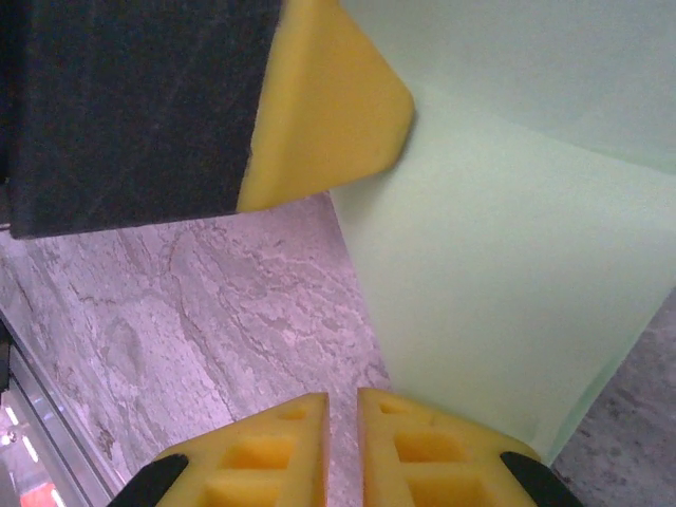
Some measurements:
Prompt: Quick one: depth of pixel 260,459? Answer in a sentence.
Response: The camera is separated from pixel 260,459 by 7.3 cm.

Prompt: Tell me which of pixel 279,33 and pixel 167,353 sits nearer to the lens. Answer in a sentence.
Response: In this photo, of pixel 279,33 and pixel 167,353, the one closer to the camera is pixel 279,33.

Prompt: how far is it pixel 279,33 to pixel 43,165
Answer in a sentence.
Response: Pixel 43,165 lies at a distance from pixel 279,33 of about 3.7 cm.

Prompt: what depth is pixel 43,165 at
Answer in a sentence.
Response: Relative to the camera, pixel 43,165 sits at a depth of 5.6 cm.

Prompt: From pixel 167,353, how far is pixel 73,414? Answer in a sentence.
Response: Measured in 3D, the distance from pixel 167,353 to pixel 73,414 is 12.0 cm.

Prompt: What distance is pixel 73,414 from the camera at? Answer in a sentence.
Response: In camera coordinates, pixel 73,414 has a depth of 22.9 cm.

Prompt: Depth to pixel 641,192, please. Answer in a sentence.
Response: The range from the camera to pixel 641,192 is 6.6 cm.

